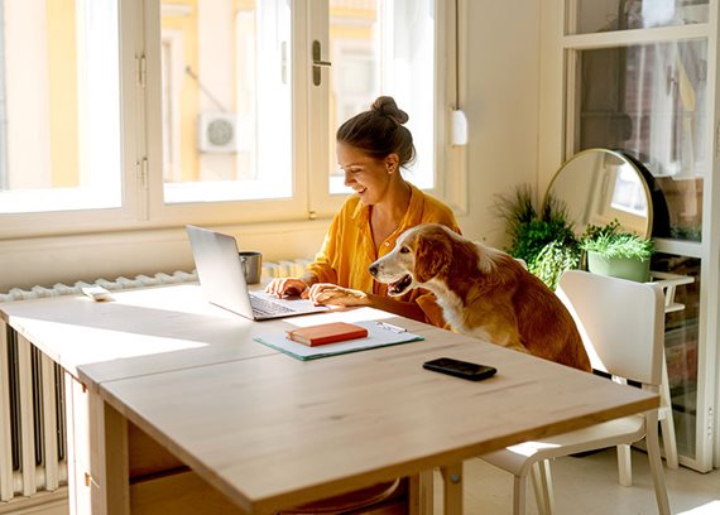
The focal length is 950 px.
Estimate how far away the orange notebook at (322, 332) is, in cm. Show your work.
Edges: (288, 339), (364, 327)
Real size across the view: about 16.5 cm
Size in the image = sqrt((364 - 288)^2 + (339 - 327)^2) = 77 px
Depth = focal length * real size / size in the image = 950 * 16.5 / 77 = 203.6 cm
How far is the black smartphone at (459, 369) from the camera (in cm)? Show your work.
Edges: (425, 362), (493, 376)
Real size across the view: about 13.1 cm
Size in the image = sqrt((493 - 425)^2 + (376 - 362)^2) = 69 px
Depth = focal length * real size / size in the image = 950 * 13.1 / 69 = 180.4 cm
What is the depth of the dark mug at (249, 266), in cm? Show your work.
Edges: (250, 251), (250, 285)
Real size across the view: about 9.9 cm
Size in the image = 285 - 251 = 34 px
Depth = focal length * real size / size in the image = 950 * 9.9 / 34 = 276.6 cm
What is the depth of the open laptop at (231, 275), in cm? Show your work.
Edges: (188, 226), (304, 315)
Real size across the view: about 36.4 cm
Size in the image = sqrt((304 - 188)^2 + (315 - 226)^2) = 146 px
Depth = focal length * real size / size in the image = 950 * 36.4 / 146 = 236.8 cm
